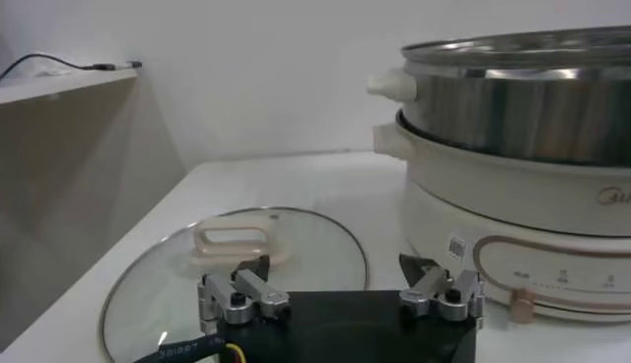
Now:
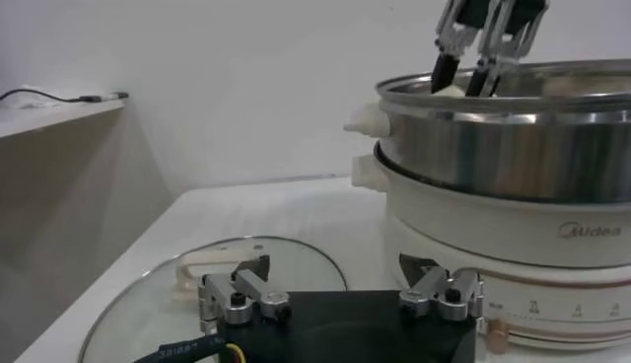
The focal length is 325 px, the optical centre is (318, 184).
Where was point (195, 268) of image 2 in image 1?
[214, 234]
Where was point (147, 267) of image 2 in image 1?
[163, 234]
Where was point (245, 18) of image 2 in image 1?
out of view
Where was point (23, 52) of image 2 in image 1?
[36, 19]
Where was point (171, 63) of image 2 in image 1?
[184, 31]
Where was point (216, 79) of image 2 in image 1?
[230, 48]
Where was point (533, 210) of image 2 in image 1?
[570, 174]
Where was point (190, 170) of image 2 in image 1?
[204, 142]
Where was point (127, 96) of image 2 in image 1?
[141, 65]
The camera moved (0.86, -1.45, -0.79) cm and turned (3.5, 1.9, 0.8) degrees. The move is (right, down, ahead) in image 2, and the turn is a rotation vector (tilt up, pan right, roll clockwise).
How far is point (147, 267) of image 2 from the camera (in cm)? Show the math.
In image 1: (163, 234)
Lens distortion: small
With the camera's turn undone = (163, 234) rotated by (-3.5, -1.9, -0.8) degrees = (149, 258)
Shift in y = 258 - 267 = -9 px, too small to triangulate
Depth: about 45.8 cm
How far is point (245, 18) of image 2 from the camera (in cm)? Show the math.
In image 1: out of view, so can't triangulate
Depth: about 60.8 cm
